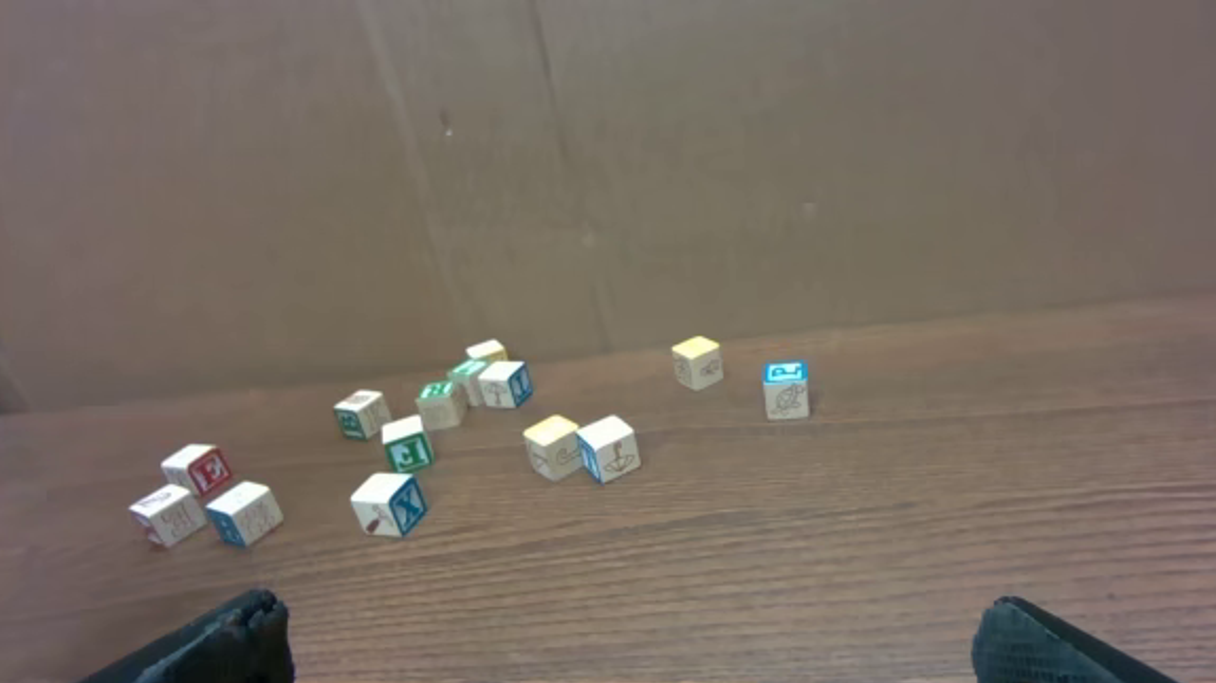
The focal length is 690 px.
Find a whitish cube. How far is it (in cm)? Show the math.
Location: (610, 455)
Opposite edges: (598, 421), (619, 474)
Span in the image = sqrt((619 - 598)^2 + (474 - 421)^2) = 57 px
Actual span ≈ 3.8 cm
Depth = focal length * actual span / span in the image = 690 * 3.8 / 57 = 46.0 cm
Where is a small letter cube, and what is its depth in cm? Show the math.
Location: (785, 373)
Opposite edges: (784, 361), (787, 416)
Span in the image = sqrt((787 - 784)^2 + (416 - 361)^2) = 55 px
Actual span ≈ 3.9 cm
Depth = focal length * actual span / span in the image = 690 * 3.9 / 55 = 48.9 cm
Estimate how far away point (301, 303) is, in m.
0.702
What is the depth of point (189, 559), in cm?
46.5
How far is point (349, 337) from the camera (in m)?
0.711
